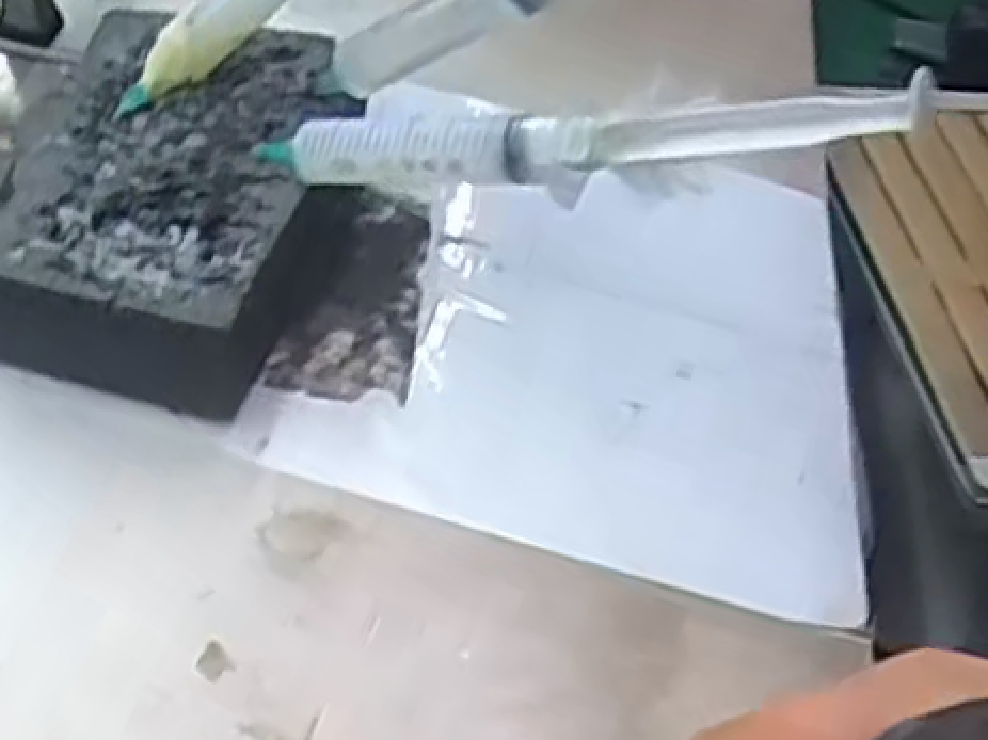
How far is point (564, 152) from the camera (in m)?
0.283
